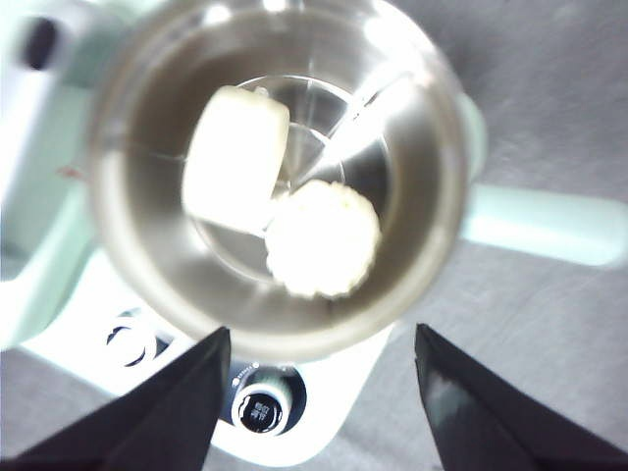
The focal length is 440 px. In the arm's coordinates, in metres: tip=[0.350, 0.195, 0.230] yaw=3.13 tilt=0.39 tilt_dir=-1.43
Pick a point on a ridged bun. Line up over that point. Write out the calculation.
Ridged bun: pixel (323, 238)
Where the gripper would land: (332, 302)
Error right in the picture: about -0.004 m
Error up in the picture: about 0.028 m
Picture right, in the arm's axes = (cos(yaw), sin(yaw)) = (cos(3.13), sin(3.13)) = (-1.000, 0.012)
Picture up, in the arm's axes = (-sin(yaw), cos(yaw)) = (-0.012, -1.000)
Move = error right * picture right + error up * picture up = -0.004 * (-1.000, 0.012) + 0.028 * (-0.012, -1.000) = (0.004, -0.028) m
New position = tip + move = (0.350, 0.195) + (0.004, -0.028) = (0.354, 0.167) m
Length of the move = sqrt(0.004^2 + (-0.028)^2) = 0.028 m
Already lined up (within 0.02 m)? 0.028 >= 0.02, so no
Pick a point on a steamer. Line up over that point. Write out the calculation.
Steamer: pixel (411, 274)
Where the gripper would land: (332, 302)
Error right in the picture: about 0.033 m
Error up in the picture: about 0.014 m
Picture right, in the arm's axes = (cos(yaw), sin(yaw)) = (cos(3.13), sin(3.13)) = (-1.000, 0.012)
Picture up, in the arm's axes = (-sin(yaw), cos(yaw)) = (-0.012, -1.000)
Move = error right * picture right + error up * picture up = 0.033 * (-1.000, 0.012) + 0.014 * (-0.012, -1.000) = (-0.033, -0.014) m
New position = tip + move = (0.350, 0.195) + (-0.033, -0.014) = (0.317, 0.181) m
Length of the move = sqrt((-0.033)^2 + (-0.014)^2) = 0.036 m
Already lined up (within 0.02 m)? 0.036 >= 0.02, so no
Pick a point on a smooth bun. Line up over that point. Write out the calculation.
Smooth bun: pixel (234, 158)
Where the gripper would land: (332, 302)
Error right in the picture: about -0.042 m
Error up in the picture: about 0.062 m
Picture right, in the arm's axes = (cos(yaw), sin(yaw)) = (cos(3.13), sin(3.13)) = (-1.000, 0.012)
Picture up, in the arm's axes = (-sin(yaw), cos(yaw)) = (-0.012, -1.000)
Move = error right * picture right + error up * picture up = -0.042 * (-1.000, 0.012) + 0.062 * (-0.012, -1.000) = (0.041, -0.063) m
New position = tip + move = (0.350, 0.195) + (0.041, -0.063) = (0.391, 0.132) m
Length of the move = sqrt(0.041^2 + (-0.063)^2) = 0.075 m
Already lined up (within 0.02 m)? 0.075 >= 0.02, so no
